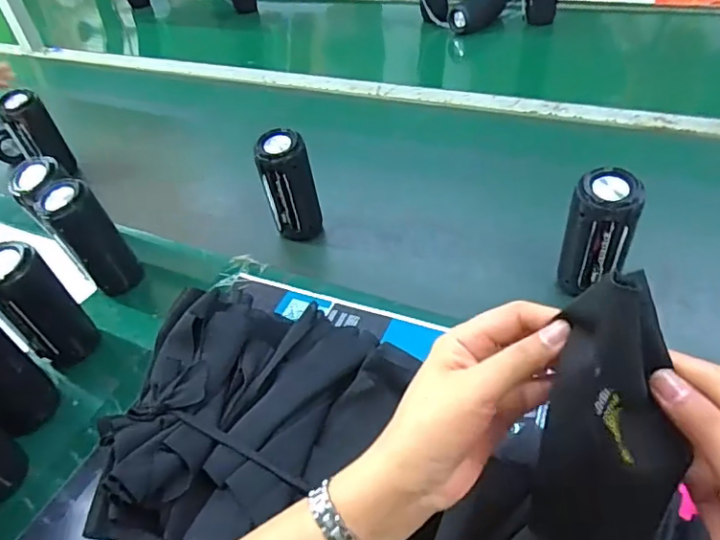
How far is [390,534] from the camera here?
0.30 m

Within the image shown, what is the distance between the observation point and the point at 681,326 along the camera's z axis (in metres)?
0.57

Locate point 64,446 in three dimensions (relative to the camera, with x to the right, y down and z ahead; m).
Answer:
(-0.296, 0.177, 0.540)

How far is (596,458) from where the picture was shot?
28.5 centimetres

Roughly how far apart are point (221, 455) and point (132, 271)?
1.140 feet

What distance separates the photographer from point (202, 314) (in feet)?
1.53

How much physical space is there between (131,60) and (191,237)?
0.67 meters

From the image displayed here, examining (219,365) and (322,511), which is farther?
(219,365)

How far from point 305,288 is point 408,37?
1009mm

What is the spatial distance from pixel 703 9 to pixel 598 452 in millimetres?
1268

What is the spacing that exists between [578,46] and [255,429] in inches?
48.46

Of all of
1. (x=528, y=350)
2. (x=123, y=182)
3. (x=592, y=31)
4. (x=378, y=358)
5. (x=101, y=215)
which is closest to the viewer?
(x=528, y=350)

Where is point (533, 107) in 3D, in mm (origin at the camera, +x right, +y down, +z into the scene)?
(290, -271, 893)

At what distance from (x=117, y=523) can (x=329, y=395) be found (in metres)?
0.19

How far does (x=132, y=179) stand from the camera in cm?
92.2

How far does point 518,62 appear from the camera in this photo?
3.944 feet

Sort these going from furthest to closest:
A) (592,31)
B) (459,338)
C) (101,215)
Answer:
(592,31) → (101,215) → (459,338)

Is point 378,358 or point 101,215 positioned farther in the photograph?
point 101,215

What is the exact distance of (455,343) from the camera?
1.031ft

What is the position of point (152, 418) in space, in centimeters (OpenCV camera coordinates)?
(-16.2, 11.6, 42.2)

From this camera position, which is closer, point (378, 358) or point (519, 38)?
point (378, 358)

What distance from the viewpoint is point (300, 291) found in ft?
2.09

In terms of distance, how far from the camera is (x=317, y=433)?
0.42 meters
